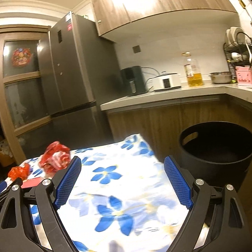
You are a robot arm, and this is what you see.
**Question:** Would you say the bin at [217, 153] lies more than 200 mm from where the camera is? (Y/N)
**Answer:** Y.

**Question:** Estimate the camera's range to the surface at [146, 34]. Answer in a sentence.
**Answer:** The range from the camera to the surface at [146, 34] is 1110 mm.

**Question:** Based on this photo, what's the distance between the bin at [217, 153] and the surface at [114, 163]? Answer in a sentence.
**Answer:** Measured in 3D, the distance from the bin at [217, 153] to the surface at [114, 163] is 370 mm.

